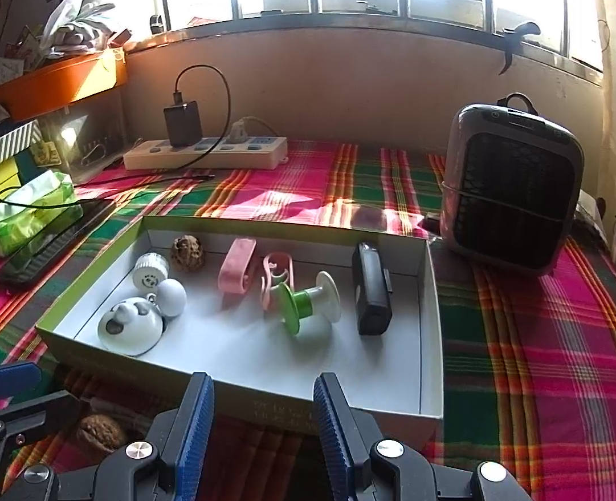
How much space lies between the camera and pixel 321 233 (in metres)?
0.261

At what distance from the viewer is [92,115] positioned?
1.699ft

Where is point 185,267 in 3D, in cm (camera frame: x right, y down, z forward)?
(-9.3, 1.2, 25.8)

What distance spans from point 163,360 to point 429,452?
0.165 meters

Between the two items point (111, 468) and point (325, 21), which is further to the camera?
point (325, 21)

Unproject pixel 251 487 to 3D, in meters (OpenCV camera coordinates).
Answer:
(-0.024, 0.111, 0.138)

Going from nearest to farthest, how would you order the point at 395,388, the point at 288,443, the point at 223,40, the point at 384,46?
the point at 288,443 → the point at 395,388 → the point at 384,46 → the point at 223,40

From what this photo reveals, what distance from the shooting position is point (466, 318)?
0.761ft

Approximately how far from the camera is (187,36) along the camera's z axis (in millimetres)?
527

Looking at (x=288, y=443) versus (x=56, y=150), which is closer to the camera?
(x=288, y=443)

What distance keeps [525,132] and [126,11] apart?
25.66 inches

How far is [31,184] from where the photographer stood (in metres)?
0.344

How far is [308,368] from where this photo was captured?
0.196m

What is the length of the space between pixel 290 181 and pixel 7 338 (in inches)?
13.75

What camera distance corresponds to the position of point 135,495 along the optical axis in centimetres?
5.4

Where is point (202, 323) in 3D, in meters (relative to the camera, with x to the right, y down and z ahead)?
(-0.070, 0.049, 0.225)

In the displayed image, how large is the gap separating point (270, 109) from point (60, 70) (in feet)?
1.180

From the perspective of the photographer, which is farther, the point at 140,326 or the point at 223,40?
the point at 223,40

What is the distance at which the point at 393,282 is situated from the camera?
0.258 metres

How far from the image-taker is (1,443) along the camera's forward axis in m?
0.077

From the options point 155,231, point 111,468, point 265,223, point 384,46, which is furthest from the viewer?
point 384,46

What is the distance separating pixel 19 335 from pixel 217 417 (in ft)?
0.636

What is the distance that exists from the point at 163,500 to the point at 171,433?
2.2cm
